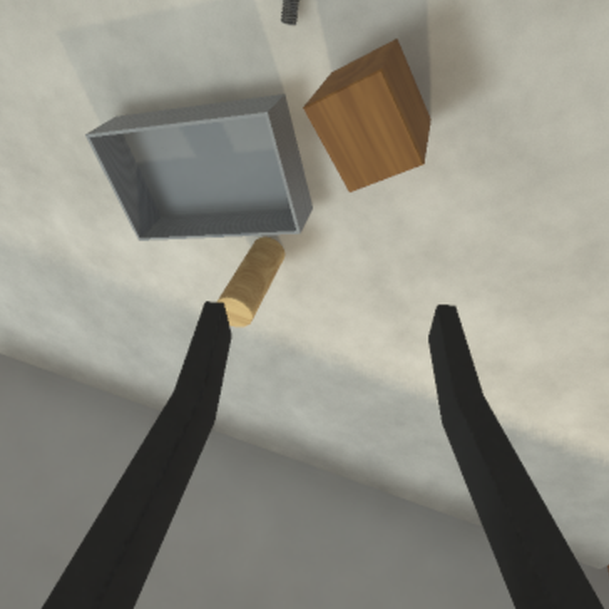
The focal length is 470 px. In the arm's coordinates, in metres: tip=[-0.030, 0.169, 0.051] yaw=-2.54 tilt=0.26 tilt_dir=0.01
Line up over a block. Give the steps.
Block: pixel (372, 117)
Going straight down, the gripper lands at: (386, 147)
Offset right in the image ≈ -0.008 m
Offset up in the image ≈ 0.014 m
Image right, in the arm's axes = (cos(yaw), sin(yaw)) = (cos(-2.54), sin(-2.54)) = (-0.824, -0.566)
Image up, in the arm's axes = (-sin(yaw), cos(yaw)) = (0.566, -0.824)
Move = offset right × image right + offset up × image up = -0.008 × (-0.824, -0.566) + 0.014 × (0.566, -0.824) = (0.015, -0.007) m
New position = tip + move = (-0.030, 0.169) + (0.015, -0.007) = (-0.015, 0.162) m
Distance to move = √(0.015² + (-0.007)²) = 0.017 m
Lined up to begin with (within 0.02 m)? 0.017 < 0.02, so yes
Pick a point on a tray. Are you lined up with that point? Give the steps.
Tray: pixel (206, 169)
Going straight down, the gripper lands at: (386, 147)
Offset right in the image ≈ -0.140 m
Offset up in the image ≈ -0.062 m
Image right, in the arm's axes = (cos(yaw), sin(yaw)) = (cos(-2.54), sin(-2.54)) = (-0.824, -0.566)
Image up, in the arm's axes = (-sin(yaw), cos(yaw)) = (0.566, -0.824)
Move = offset right × image right + offset up × image up = -0.140 × (-0.824, -0.566) + (-0.062) × (0.566, -0.824) = (0.080, 0.130) m
New position = tip + move = (-0.030, 0.169) + (0.080, 0.130) = (0.050, 0.299) m
Distance to move = √(0.080² + 0.130²) = 0.153 m
Lined up (within 0.02 m)? 0.153 ≥ 0.02, so no
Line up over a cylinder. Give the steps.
Cylinder: pixel (251, 281)
Going straight down, the gripper lands at: (386, 147)
Offset right in the image ≈ -0.090 m
Offset up in the image ≈ -0.119 m
Image right, in the arm's axes = (cos(yaw), sin(yaw)) = (cos(-2.54), sin(-2.54)) = (-0.824, -0.566)
Image up, in the arm's axes = (-sin(yaw), cos(yaw)) = (0.566, -0.824)
Move = offset right × image right + offset up × image up = -0.090 × (-0.824, -0.566) + (-0.119) × (0.566, -0.824) = (0.007, 0.149) m
New position = tip + move = (-0.030, 0.169) + (0.007, 0.149) = (-0.023, 0.318) m
Distance to move = √(0.007² + 0.149²) = 0.149 m
Lined up to begin with (within 0.02 m)? 0.149 ≥ 0.02, so no
